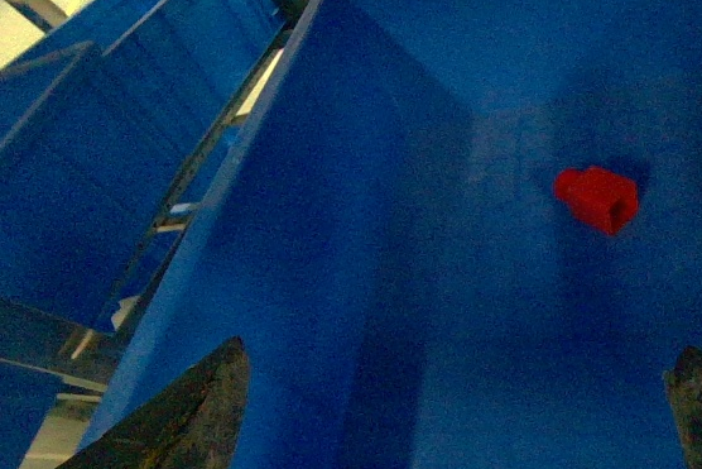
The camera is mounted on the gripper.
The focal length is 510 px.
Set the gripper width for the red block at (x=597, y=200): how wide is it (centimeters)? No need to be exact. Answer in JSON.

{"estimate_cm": 4}

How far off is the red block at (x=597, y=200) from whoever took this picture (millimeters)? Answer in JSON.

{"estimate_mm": 363}

